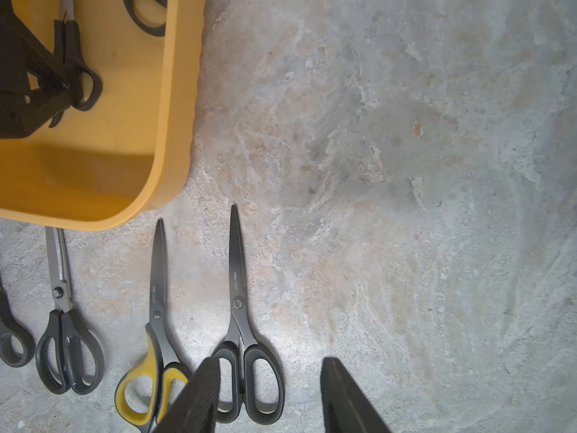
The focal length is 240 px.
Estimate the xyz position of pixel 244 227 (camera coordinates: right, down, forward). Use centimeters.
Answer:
(-3.8, 0.9, 20.2)

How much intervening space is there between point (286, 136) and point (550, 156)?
7.58 inches

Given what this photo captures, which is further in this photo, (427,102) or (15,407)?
(15,407)

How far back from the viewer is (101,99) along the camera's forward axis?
196 mm

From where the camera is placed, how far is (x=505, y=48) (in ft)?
0.625

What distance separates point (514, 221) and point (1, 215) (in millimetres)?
353

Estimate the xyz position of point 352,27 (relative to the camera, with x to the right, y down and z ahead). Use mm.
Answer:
(46, -130, 192)

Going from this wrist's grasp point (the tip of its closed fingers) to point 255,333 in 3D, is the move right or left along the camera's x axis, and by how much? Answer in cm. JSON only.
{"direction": "left", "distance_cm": 2.2}

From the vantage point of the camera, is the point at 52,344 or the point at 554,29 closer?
the point at 554,29

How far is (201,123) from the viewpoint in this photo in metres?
0.197

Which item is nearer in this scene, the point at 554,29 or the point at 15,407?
the point at 554,29

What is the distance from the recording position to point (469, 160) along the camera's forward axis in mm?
195

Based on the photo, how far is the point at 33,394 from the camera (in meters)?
0.215

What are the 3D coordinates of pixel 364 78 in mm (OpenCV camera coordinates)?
(56, -96, 193)

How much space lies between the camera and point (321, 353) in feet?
0.675

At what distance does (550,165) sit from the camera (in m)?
0.195

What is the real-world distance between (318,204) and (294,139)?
0.053m

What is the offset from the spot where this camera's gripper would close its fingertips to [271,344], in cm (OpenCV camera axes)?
(-0.9, 4.9, 11.5)

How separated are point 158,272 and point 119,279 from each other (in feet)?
0.136

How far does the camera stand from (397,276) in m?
0.201

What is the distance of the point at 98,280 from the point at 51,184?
0.284 feet

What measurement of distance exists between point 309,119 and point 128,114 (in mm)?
150

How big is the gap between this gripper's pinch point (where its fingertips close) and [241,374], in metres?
0.136

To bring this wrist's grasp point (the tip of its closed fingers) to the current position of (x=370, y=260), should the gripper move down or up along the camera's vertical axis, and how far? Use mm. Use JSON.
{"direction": "up", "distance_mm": 22}

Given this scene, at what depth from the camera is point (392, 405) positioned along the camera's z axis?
0.677ft
